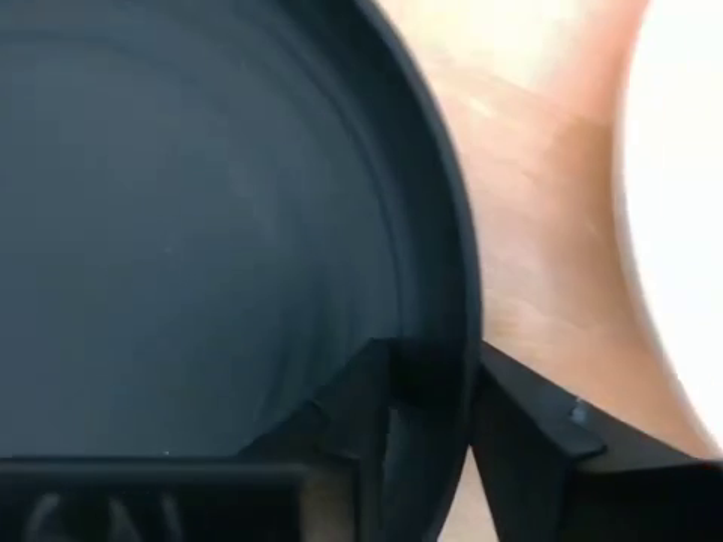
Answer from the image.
Prompt: Which one is less deep in the scene, point 460,435 or point 585,182?
Response: point 460,435

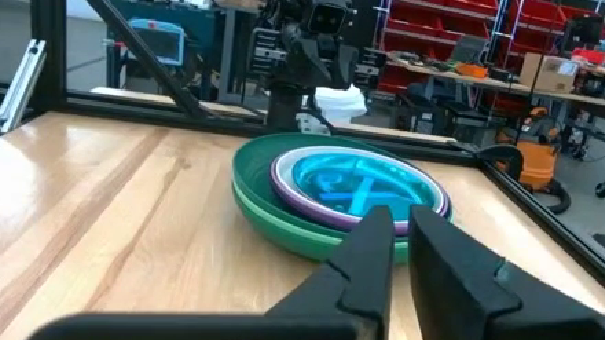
Prompt: Which one is less deep in the scene, point 292,109 or point 487,80?
Response: point 292,109

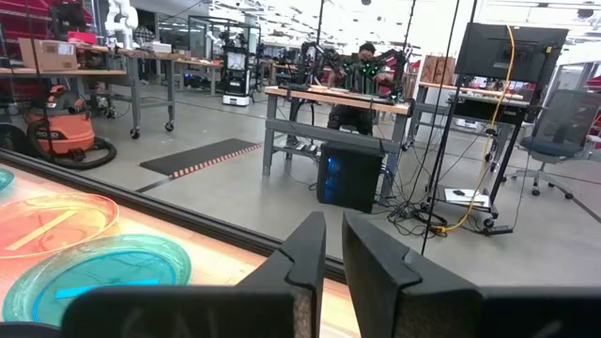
Prompt: Which one is less deep in the scene, point 295,169 or point 349,189?
Response: point 349,189

